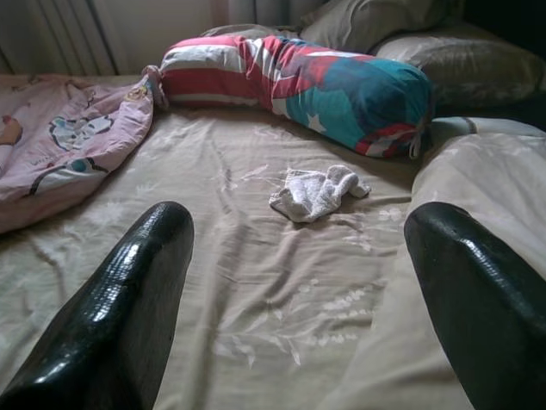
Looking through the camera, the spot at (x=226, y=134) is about 936 mm away.
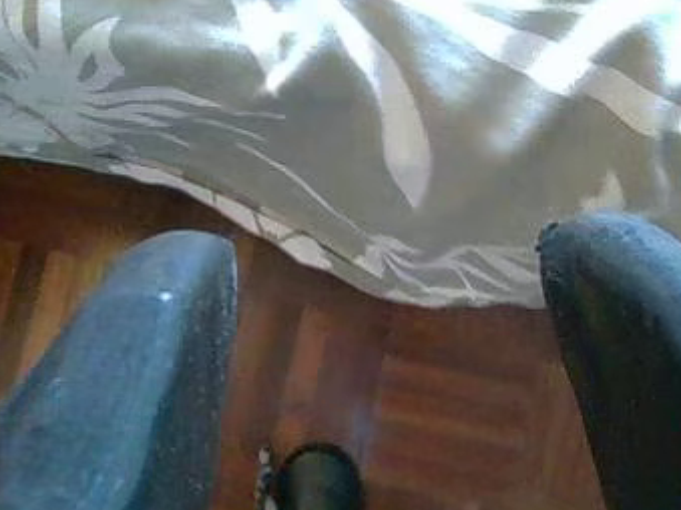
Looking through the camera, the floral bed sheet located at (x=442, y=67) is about 297 mm away.
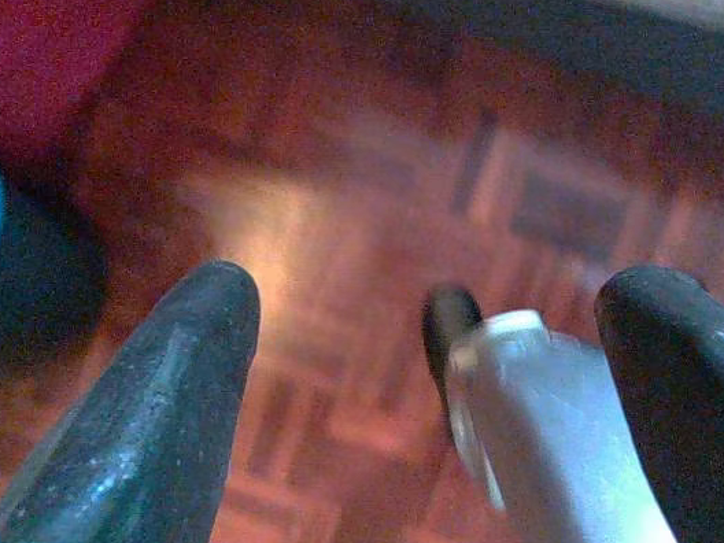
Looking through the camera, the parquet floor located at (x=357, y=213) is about 649 mm away.
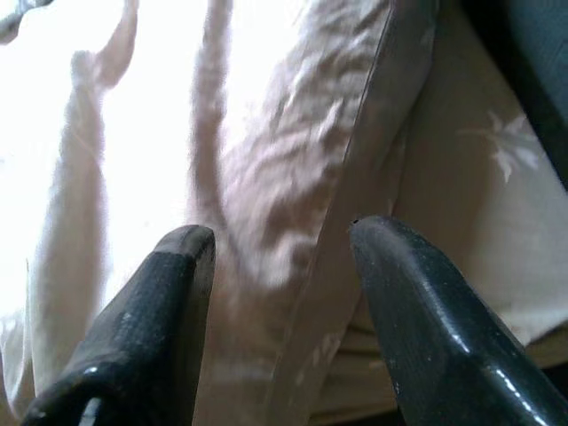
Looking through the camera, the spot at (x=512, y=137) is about 314 mm away.
